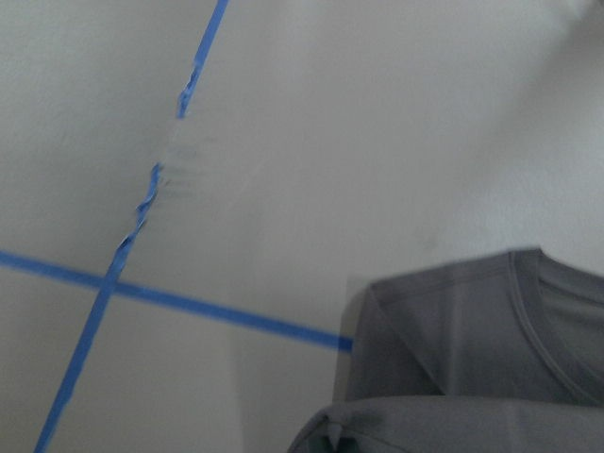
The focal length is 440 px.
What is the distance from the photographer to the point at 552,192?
359 millimetres

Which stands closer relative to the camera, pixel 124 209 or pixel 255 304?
pixel 255 304

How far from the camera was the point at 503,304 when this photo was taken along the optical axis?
1.046 ft

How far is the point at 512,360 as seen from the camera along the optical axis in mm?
305

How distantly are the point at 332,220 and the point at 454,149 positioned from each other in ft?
0.406

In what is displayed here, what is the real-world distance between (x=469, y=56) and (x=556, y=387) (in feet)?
0.950

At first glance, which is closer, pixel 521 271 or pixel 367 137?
pixel 521 271

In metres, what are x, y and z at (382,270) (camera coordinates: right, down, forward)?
(0.060, 0.031, 0.327)

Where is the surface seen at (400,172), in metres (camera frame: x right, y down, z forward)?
(0.080, -0.046, 0.359)

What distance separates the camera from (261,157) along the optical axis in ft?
1.170

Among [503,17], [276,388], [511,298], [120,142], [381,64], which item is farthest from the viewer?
[503,17]

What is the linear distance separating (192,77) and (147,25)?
73 mm

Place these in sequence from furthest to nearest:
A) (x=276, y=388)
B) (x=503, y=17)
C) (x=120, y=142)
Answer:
(x=503, y=17)
(x=120, y=142)
(x=276, y=388)

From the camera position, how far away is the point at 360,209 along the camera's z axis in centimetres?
34.4

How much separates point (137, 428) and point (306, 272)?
0.496 feet

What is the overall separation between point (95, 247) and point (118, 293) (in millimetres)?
40

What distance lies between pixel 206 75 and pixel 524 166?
28.1 cm

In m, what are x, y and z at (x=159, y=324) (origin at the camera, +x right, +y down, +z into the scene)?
(-0.100, 0.066, 0.305)

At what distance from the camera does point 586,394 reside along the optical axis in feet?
0.980

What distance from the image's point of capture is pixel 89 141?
0.354m

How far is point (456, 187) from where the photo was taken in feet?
1.169

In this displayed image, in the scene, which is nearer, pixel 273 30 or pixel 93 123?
pixel 93 123

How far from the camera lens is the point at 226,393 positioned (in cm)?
29.1
